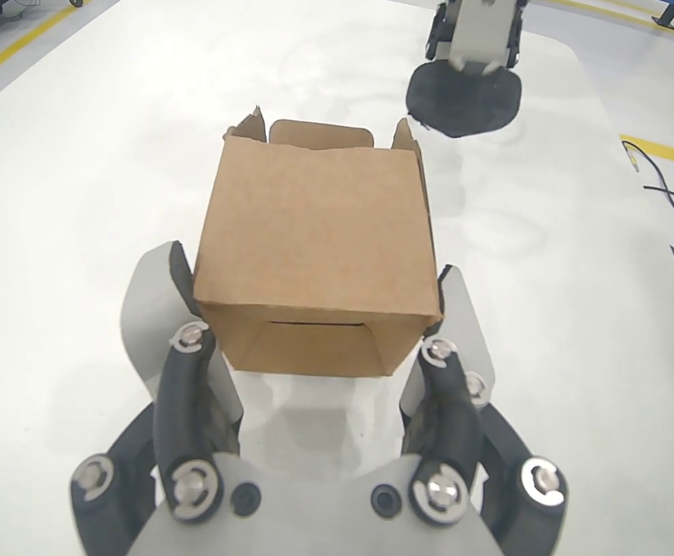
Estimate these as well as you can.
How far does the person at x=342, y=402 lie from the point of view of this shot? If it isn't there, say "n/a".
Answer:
n/a
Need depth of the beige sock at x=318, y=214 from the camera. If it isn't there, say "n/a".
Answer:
n/a
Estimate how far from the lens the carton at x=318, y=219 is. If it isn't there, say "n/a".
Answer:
roughly 4.4 inches
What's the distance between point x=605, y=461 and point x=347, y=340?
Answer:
roughly 6.2 inches
